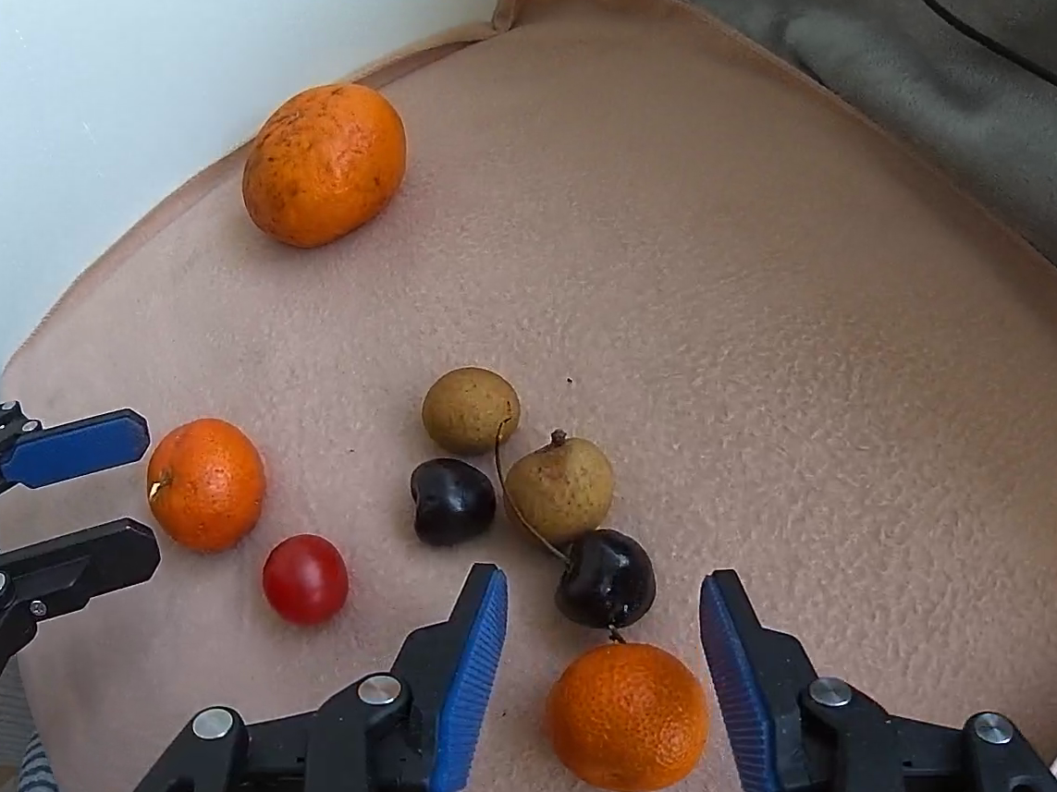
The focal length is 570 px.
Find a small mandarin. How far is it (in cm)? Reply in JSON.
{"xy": [627, 717], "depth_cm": 10.6}
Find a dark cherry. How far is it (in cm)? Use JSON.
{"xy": [605, 577], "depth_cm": 13.3}
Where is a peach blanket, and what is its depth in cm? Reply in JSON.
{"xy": [825, 408], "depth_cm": 16.5}
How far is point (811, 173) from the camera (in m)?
0.205
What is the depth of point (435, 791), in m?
0.063
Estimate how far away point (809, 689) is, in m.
0.076
